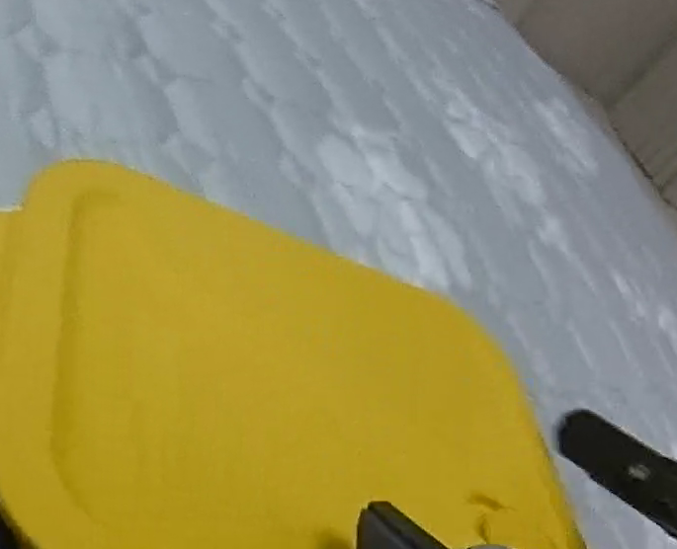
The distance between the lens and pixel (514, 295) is 50 cm.
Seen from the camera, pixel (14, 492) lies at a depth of 12 cm.
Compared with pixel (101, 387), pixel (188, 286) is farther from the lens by 4 cm.
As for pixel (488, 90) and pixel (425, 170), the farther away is pixel (488, 90).
